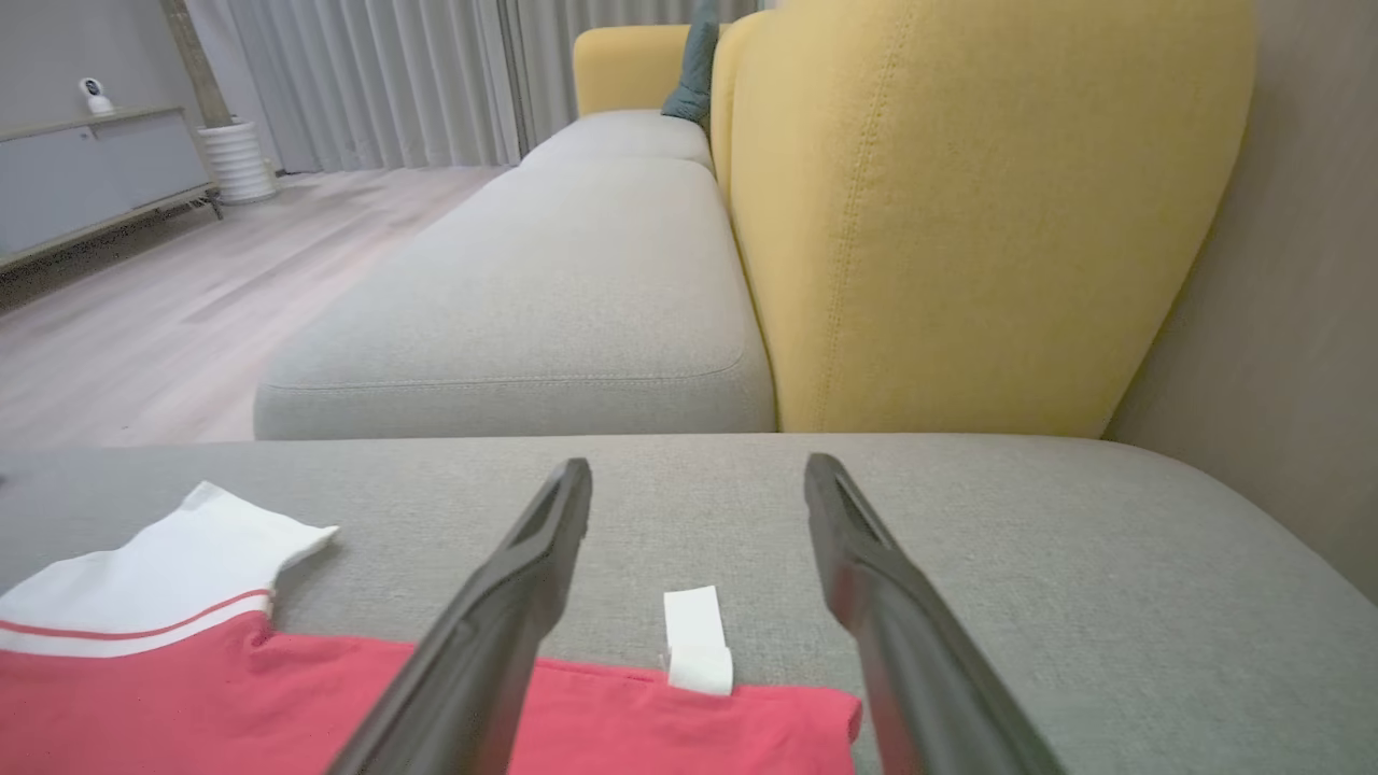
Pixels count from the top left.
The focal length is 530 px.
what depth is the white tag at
22.6 cm
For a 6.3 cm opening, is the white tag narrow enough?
yes
